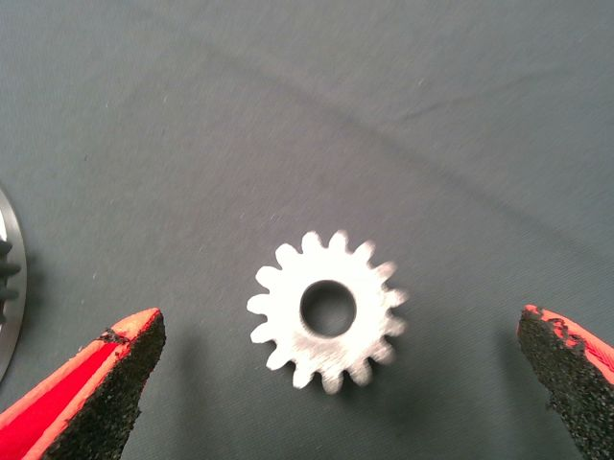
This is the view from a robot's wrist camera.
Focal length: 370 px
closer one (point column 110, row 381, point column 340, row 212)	point column 110, row 381
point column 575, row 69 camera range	5.9 in
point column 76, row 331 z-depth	4.9 in
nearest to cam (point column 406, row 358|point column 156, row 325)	point column 156, row 325
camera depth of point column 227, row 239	5.2 in
